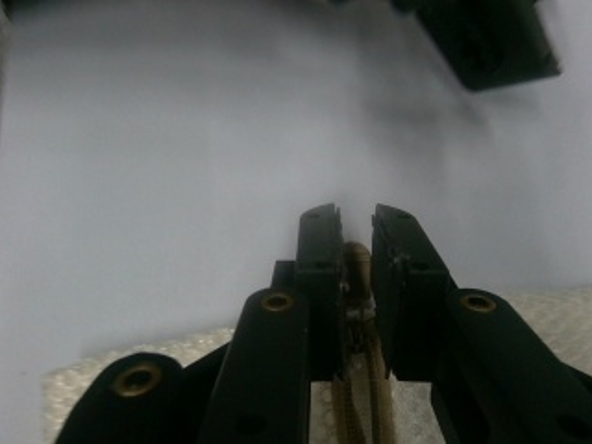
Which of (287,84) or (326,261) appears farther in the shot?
(287,84)

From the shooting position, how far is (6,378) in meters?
0.117

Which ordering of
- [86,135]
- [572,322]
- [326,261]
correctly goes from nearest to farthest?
1. [326,261]
2. [572,322]
3. [86,135]

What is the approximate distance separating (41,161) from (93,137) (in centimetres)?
1.8

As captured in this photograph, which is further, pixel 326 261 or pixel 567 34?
pixel 567 34

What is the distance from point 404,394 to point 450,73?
0.107m

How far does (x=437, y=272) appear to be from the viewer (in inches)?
2.68

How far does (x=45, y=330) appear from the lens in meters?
0.120

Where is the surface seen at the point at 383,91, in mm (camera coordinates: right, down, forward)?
(30, -45, 137)

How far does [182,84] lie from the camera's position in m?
0.140

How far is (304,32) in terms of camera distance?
0.144 m

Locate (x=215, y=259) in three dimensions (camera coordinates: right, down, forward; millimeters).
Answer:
(-24, 12, 123)

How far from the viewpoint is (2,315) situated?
4.76 inches

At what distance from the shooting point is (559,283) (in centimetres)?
11.9

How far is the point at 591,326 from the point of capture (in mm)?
115

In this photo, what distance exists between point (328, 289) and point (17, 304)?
10.2 centimetres

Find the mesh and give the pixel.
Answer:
[568, 306]

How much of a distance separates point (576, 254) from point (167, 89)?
0.471 ft
